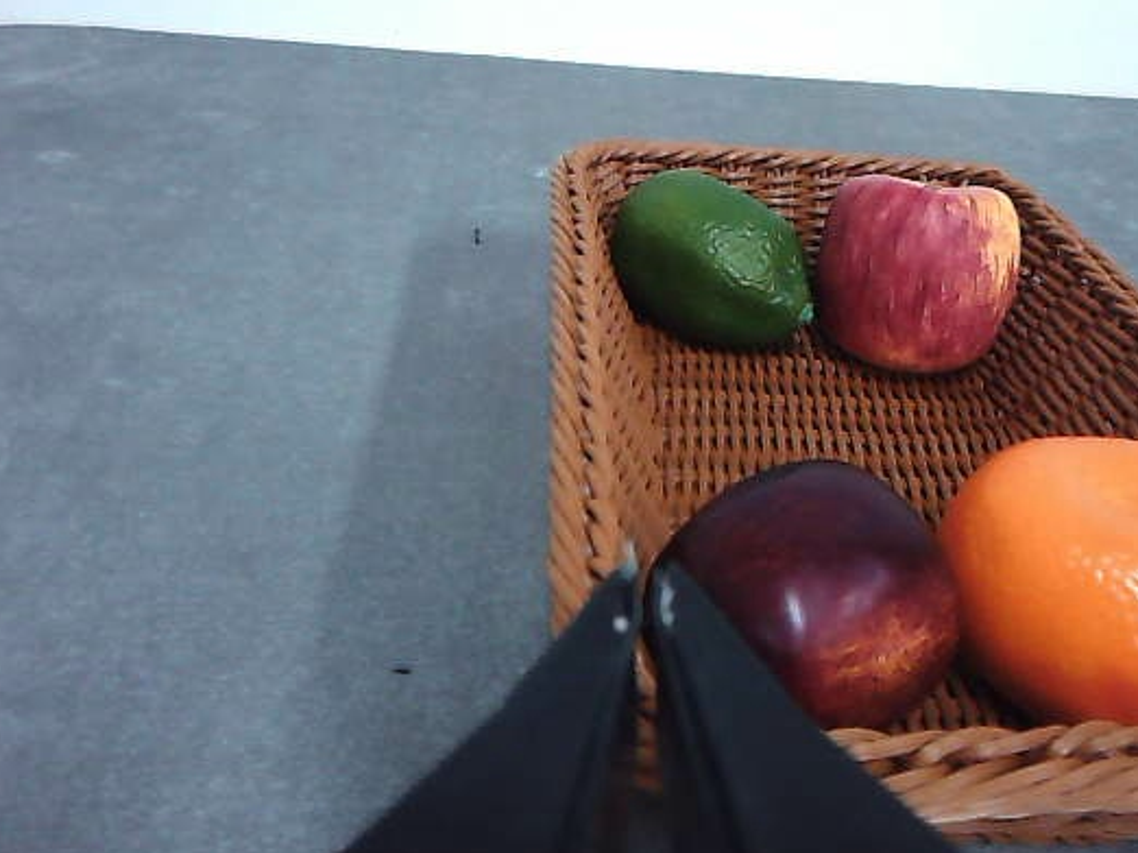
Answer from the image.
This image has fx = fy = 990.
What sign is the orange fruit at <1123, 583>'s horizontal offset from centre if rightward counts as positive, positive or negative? Positive
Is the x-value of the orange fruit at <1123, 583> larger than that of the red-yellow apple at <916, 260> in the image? Yes
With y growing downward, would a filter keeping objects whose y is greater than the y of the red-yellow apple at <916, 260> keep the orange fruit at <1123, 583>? Yes
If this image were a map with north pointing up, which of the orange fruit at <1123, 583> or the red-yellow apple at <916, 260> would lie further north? The red-yellow apple
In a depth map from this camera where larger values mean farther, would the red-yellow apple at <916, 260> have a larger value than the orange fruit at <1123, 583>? Yes
